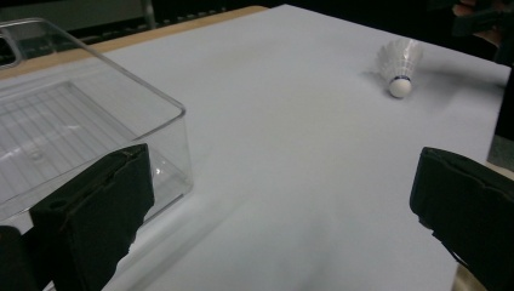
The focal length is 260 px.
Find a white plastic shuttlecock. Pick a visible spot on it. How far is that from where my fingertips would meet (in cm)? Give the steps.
Where the fingertips would meet: pixel (279, 163), depth: about 11.4 cm
White plastic shuttlecock: pixel (400, 55), depth: about 36.3 cm
Forward = object depth - fingertip depth = 36.3 - 11.4 = 24.9 cm
Right of the fingertips: about 19.0 cm
Down from the fingertips: about -13.3 cm
Straight-line distance = sqrt(forward^2 + right^2 + down^2) = sqrt(24.9^2 + 19.0^2 + (-13.3)^2) = 34.0 cm
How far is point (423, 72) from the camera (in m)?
0.43
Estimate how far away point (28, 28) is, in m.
0.29
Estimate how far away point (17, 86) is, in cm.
31.3
